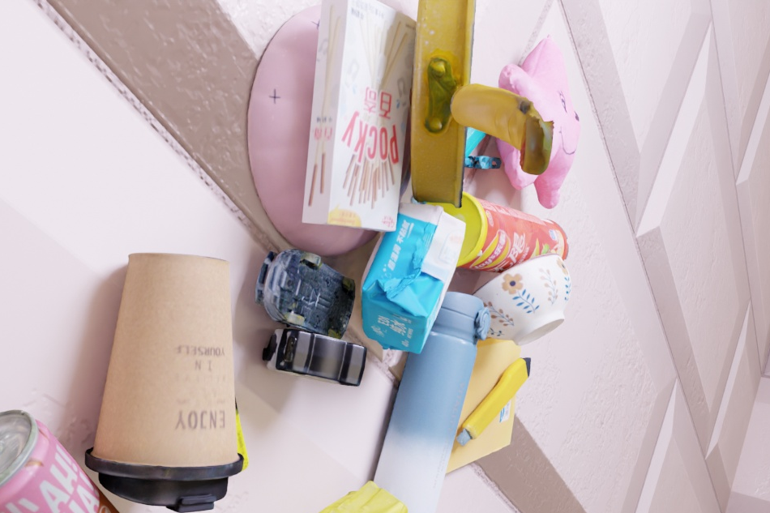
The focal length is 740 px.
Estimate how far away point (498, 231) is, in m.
0.722
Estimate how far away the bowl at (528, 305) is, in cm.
76.9
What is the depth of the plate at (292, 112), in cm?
57.5
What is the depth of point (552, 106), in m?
0.739
